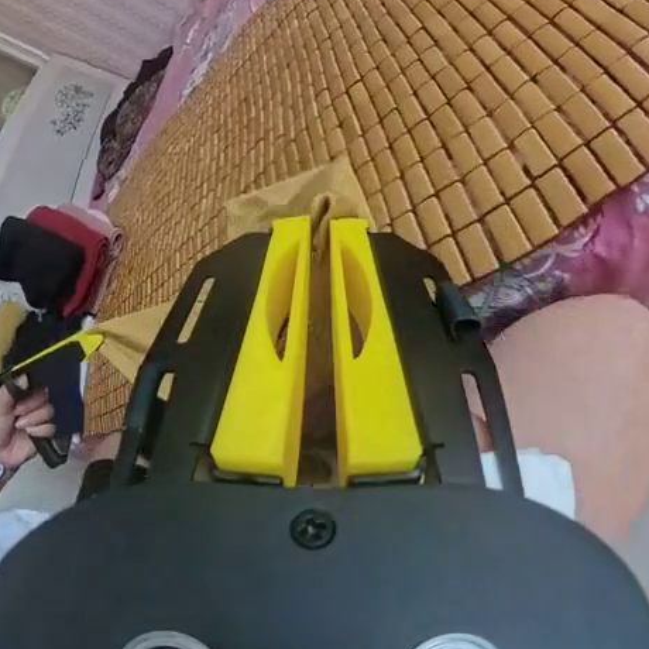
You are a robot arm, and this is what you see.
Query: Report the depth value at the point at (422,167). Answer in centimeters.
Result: Somewhere near 33.3 cm.
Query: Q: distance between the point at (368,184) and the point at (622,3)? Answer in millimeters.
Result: Looks like 294 mm.
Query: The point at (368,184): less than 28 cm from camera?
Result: no
